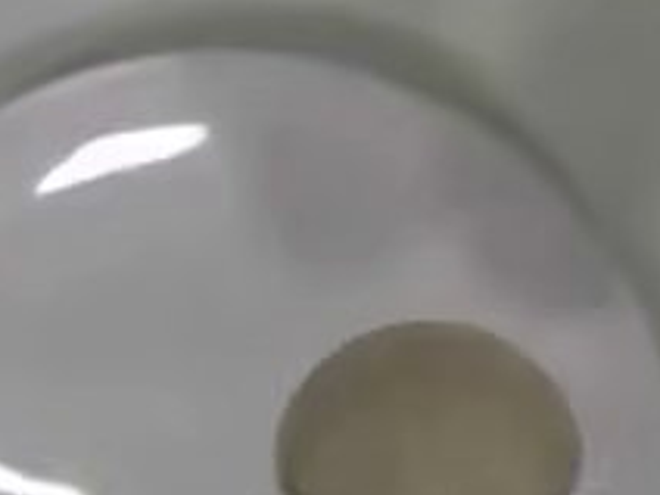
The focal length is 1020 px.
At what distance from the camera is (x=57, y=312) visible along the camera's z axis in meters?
0.356

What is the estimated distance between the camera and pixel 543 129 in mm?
374

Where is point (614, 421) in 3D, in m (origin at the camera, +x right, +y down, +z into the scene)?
(0.102, 0.063, 0.359)

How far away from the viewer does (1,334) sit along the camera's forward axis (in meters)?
0.353

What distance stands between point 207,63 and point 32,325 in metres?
0.108

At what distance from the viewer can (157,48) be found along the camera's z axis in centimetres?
36.8

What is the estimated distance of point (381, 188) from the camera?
355mm

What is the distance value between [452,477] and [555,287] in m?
0.147

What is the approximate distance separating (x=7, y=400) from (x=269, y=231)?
107 mm

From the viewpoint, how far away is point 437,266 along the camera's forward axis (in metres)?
0.361

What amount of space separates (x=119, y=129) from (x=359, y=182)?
0.270 feet

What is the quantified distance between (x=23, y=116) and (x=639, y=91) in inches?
8.61

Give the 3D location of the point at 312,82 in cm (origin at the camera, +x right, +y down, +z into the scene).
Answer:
(-0.5, -5.5, 34.3)

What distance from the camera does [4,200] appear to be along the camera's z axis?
13.54 inches

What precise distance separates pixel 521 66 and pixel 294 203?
0.099 m

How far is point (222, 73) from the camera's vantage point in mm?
341

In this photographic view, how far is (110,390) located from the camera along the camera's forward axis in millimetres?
360

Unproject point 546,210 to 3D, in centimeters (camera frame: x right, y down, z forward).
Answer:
(7.4, -1.3, 34.6)
